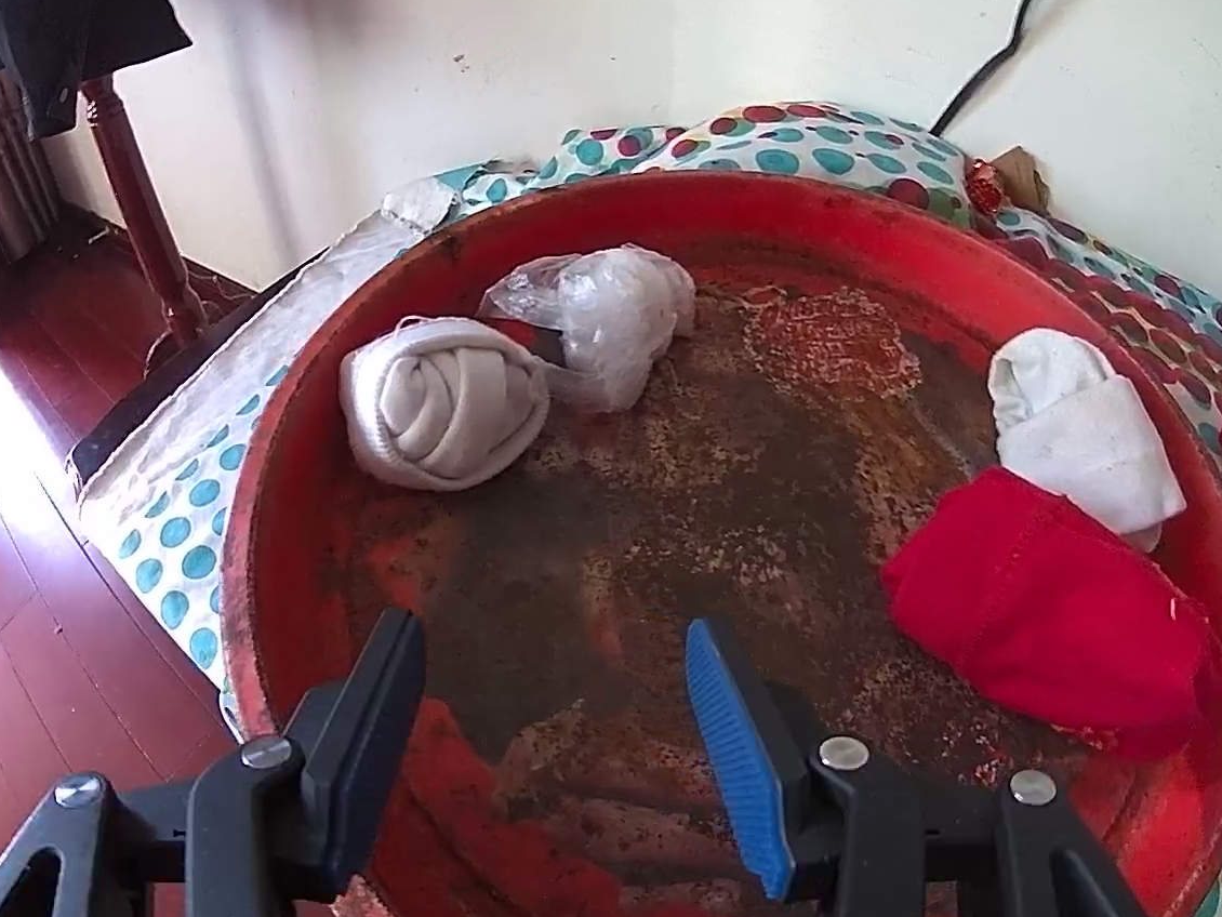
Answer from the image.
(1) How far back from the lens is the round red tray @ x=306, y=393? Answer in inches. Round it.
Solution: 7 inches.
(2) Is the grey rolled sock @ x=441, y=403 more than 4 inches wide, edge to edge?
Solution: No.
